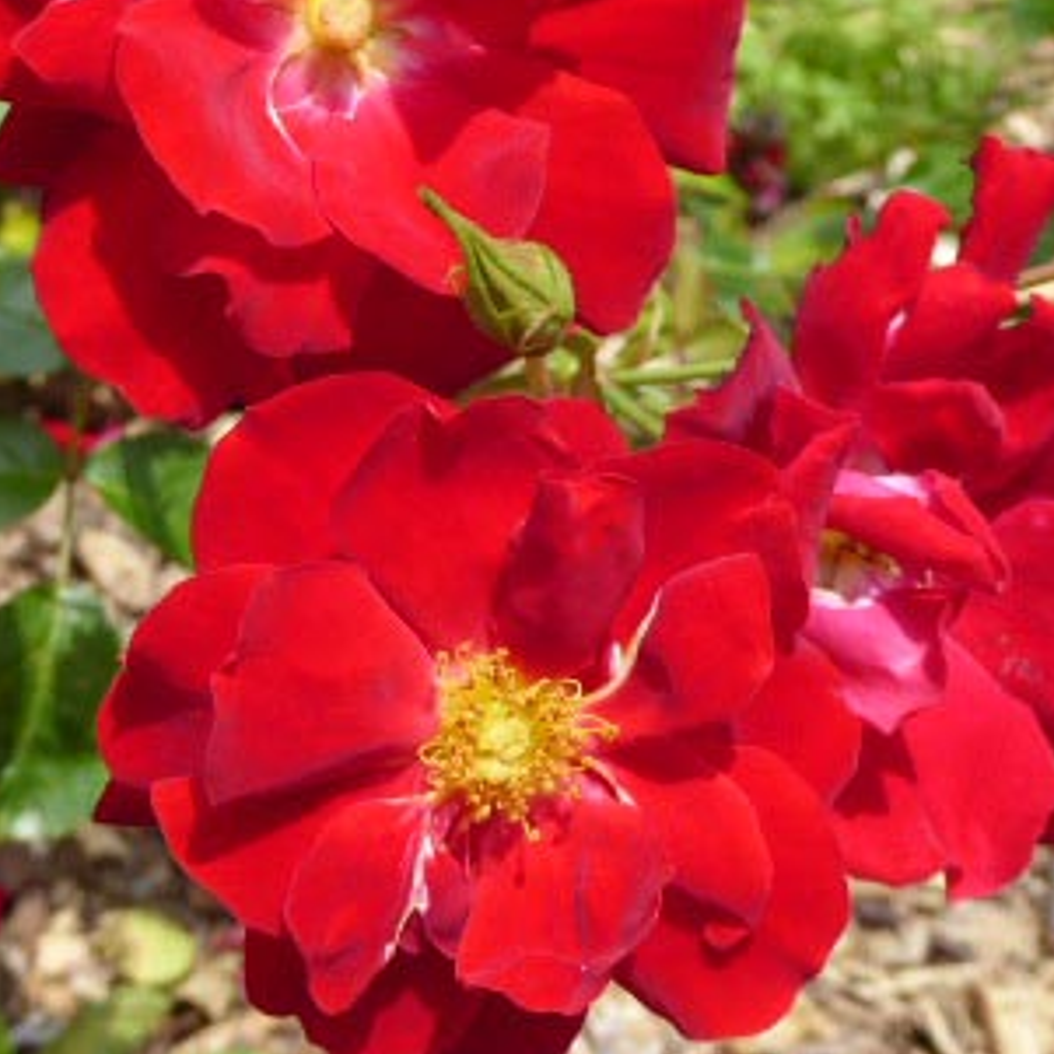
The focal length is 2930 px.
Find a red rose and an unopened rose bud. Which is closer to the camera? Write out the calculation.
Red rose: at (320, 1), depth ≈ 28.5 cm
Unopened rose bud: at (512, 285), depth ≈ 25.4 cm
Comparison: 25.4 < 28.5
Closer to the camera: unopened rose bud
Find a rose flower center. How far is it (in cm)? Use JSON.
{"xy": [505, 737], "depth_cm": 26.8}
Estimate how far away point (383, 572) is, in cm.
26.5
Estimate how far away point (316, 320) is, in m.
0.260
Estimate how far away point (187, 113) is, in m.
0.257
